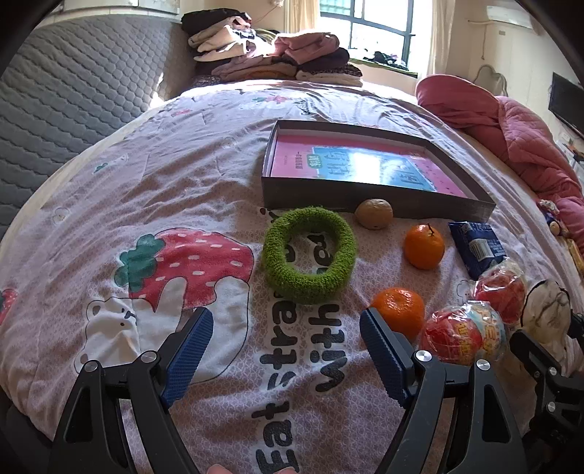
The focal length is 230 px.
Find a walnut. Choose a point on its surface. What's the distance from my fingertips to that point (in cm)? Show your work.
Where the fingertips would meet: at (288, 308), depth ~ 13.1 cm
Walnut: at (374, 214), depth ~ 18.6 cm
Ahead = object depth - fingertip depth = 18.6 - 13.1 = 5.5 cm
Right of the fingertips ~ 7.6 cm
Down from the fingertips ~ -6.6 cm
Straight-line distance = sqrt(ahead**2 + right**2 + down**2) = sqrt(5.5**2 + 7.6**2 + (-6.6)**2) = 11.5 cm
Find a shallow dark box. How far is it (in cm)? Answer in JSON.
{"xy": [329, 197], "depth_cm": 20.6}
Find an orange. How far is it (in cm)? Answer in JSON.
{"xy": [398, 310], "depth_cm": 12.3}
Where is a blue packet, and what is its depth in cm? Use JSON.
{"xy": [476, 248], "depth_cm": 15.9}
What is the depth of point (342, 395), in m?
0.107
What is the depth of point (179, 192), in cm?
24.0
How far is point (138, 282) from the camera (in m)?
0.150
